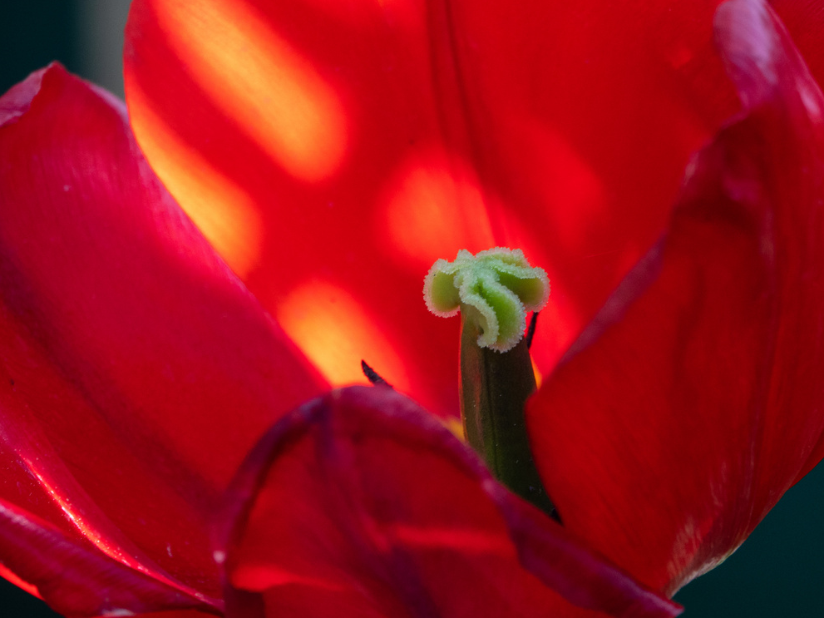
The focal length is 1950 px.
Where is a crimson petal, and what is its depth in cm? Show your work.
Pixel: (716, 330)
Opposite edges: (630, 567), (808, 71)
Size in the image = √((808 - 630)² + (567 - 71)²) = 527 px
Physical size ≈ 3.6 cm
Distance = focal length · physical size / size in the image = 1950 · 3.6 / 527 = 13.3 cm
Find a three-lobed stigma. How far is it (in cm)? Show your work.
Pixel: (489, 293)
Opposite edges: (424, 280), (546, 304)
Size in the image = √((546 - 424)² + (304 - 280)²) = 124 px
Physical size ≈ 1.1 cm
Distance = focal length · physical size / size in the image = 1950 · 1.1 / 124 = 17.3 cm
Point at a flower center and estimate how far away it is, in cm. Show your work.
Pixel: (495, 356)
Opposite edges: (479, 254), (517, 493)
Size in the image = √((517 - 479)² + (493 - 254)²) = 242 px
Physical size ≈ 2.1 cm
Distance = focal length · physical size / size in the image = 1950 · 2.1 / 242 = 16.9 cm
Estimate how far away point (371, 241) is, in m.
0.185
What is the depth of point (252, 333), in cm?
17.6
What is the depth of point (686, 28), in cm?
16.1
